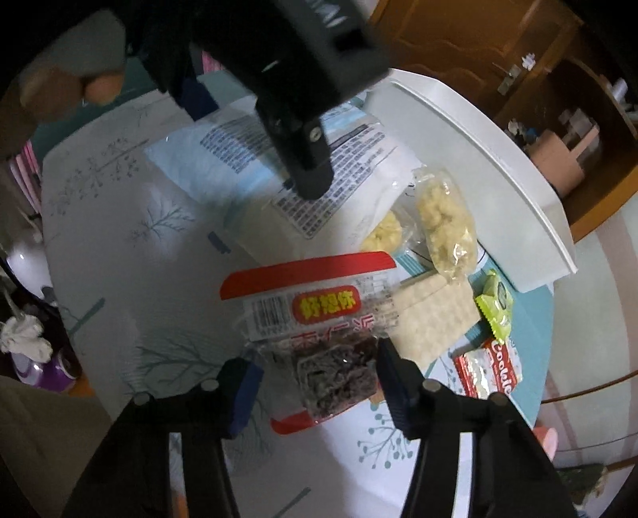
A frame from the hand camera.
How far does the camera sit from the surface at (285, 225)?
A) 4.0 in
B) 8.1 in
A

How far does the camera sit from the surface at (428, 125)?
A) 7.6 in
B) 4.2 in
A

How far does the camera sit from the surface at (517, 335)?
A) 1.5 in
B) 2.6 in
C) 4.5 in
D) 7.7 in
D

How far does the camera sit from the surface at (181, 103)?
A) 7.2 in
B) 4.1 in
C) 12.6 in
B

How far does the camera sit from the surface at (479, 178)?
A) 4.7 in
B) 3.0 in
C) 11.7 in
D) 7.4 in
D

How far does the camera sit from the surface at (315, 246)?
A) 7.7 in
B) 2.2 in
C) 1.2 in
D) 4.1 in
D

